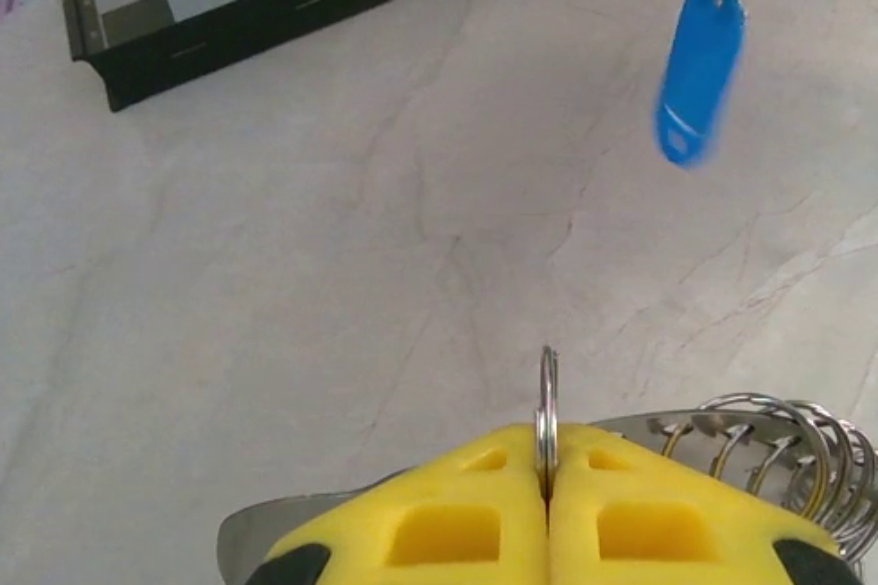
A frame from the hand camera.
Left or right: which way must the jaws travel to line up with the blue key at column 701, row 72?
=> right
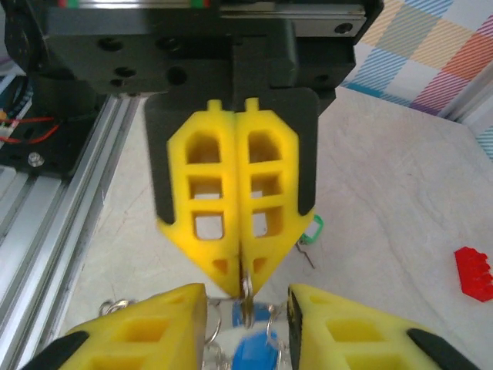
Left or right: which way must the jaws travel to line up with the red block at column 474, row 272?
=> right
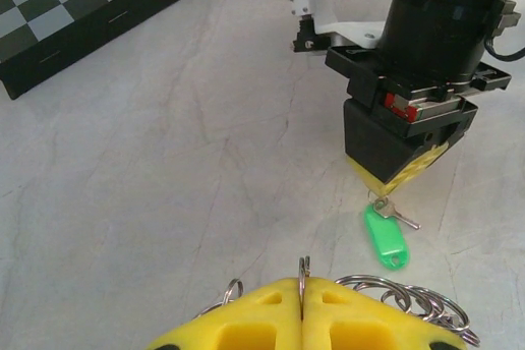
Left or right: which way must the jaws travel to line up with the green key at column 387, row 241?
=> right
